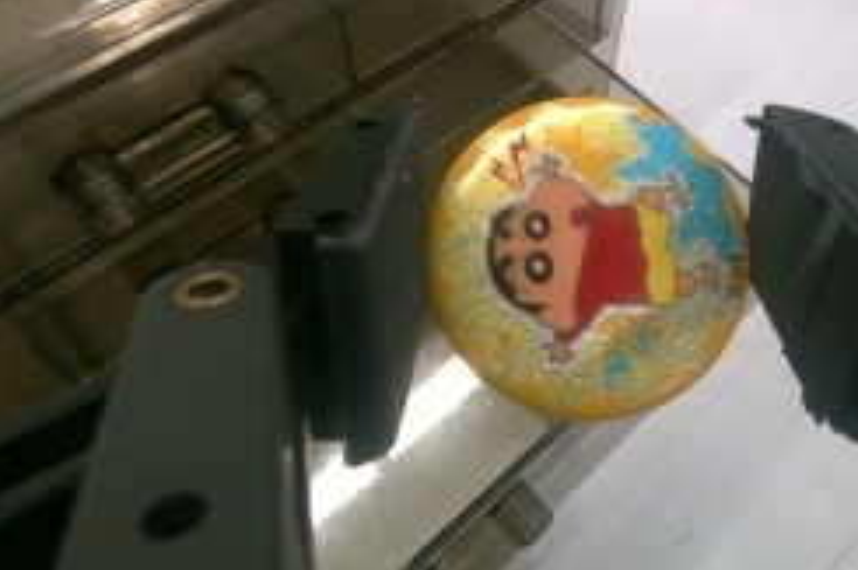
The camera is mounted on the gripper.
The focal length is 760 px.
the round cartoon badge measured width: 4.4 cm.
